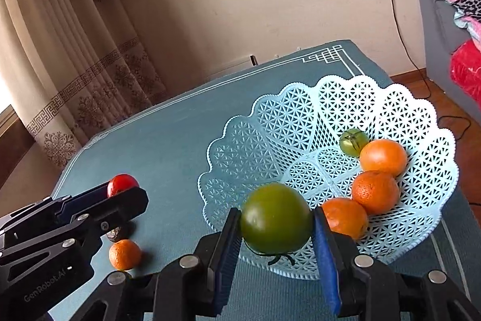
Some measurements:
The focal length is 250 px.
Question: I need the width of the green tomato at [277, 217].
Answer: 3.2 cm

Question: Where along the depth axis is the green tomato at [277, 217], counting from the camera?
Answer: 10.1 cm

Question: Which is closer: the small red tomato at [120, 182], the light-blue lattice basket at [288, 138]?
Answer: the small red tomato

